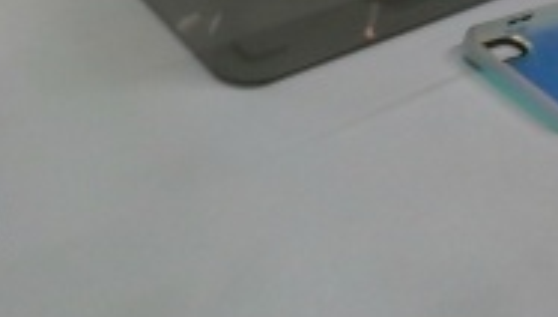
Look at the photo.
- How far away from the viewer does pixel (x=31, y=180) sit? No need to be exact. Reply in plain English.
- From where the picture was taken, pixel (x=31, y=180) is about 25 centimeters away.
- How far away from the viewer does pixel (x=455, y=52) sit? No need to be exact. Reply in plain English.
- From where the picture was taken, pixel (x=455, y=52) is about 32 centimeters away.
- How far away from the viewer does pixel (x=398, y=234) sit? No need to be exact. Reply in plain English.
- From where the picture was taken, pixel (x=398, y=234) is about 24 centimeters away.
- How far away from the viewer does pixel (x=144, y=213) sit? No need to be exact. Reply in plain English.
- From where the picture was taken, pixel (x=144, y=213) is about 24 centimeters away.
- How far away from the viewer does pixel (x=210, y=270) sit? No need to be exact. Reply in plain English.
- From where the picture was taken, pixel (x=210, y=270) is about 22 centimeters away.
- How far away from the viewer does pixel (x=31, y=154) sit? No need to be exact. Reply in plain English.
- From where the picture was taken, pixel (x=31, y=154) is about 26 centimeters away.
